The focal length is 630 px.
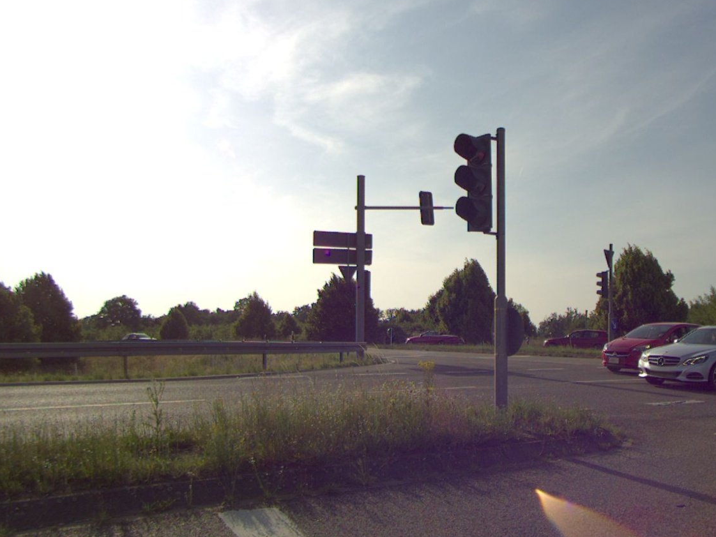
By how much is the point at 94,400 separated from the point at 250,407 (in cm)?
529

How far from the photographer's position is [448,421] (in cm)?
683

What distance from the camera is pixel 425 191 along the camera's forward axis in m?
27.7

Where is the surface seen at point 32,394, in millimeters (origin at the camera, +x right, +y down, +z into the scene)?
(-5410, 2036, 10685)

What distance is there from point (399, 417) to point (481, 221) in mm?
2543

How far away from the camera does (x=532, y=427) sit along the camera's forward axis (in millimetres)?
7125

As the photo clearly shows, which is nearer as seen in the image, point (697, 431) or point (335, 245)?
point (697, 431)

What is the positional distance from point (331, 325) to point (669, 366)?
50.7 m

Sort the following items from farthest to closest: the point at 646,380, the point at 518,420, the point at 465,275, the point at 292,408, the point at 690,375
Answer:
the point at 465,275 → the point at 690,375 → the point at 646,380 → the point at 518,420 → the point at 292,408

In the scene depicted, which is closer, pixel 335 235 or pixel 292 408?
pixel 292 408

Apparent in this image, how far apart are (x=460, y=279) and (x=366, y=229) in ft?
98.7

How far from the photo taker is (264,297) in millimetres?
78184

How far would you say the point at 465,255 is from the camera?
57.6 metres

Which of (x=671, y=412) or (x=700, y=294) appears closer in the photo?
(x=671, y=412)

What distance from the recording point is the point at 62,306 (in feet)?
185

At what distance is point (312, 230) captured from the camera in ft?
85.4

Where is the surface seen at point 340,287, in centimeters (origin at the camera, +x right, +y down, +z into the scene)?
(-177, 199, 6654)

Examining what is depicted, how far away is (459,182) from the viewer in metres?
7.81

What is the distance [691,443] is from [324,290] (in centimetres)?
5842

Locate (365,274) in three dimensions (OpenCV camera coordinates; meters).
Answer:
(0.34, 0.27, 26.23)

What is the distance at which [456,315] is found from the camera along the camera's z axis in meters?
54.3

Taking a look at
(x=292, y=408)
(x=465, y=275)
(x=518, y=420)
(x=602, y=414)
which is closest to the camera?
(x=292, y=408)

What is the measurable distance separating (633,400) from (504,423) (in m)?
4.96
